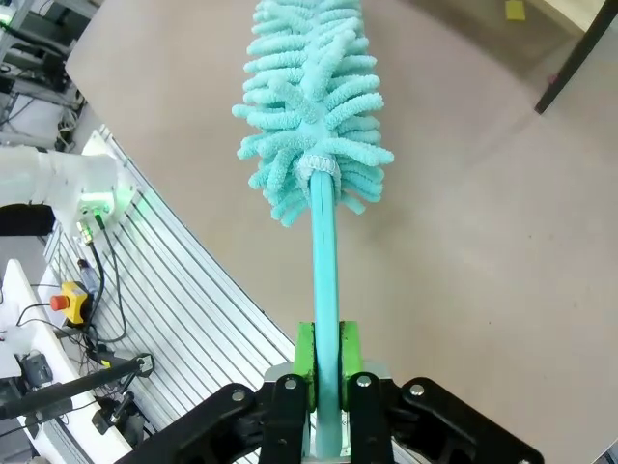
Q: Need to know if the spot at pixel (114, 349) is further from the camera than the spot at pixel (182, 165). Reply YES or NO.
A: YES
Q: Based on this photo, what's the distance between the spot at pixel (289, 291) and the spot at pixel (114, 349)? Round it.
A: 23 in
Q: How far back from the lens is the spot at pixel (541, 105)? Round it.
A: 11 in
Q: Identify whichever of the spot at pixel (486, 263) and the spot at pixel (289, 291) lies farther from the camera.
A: the spot at pixel (289, 291)
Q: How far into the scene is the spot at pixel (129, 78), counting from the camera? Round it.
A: 22 in
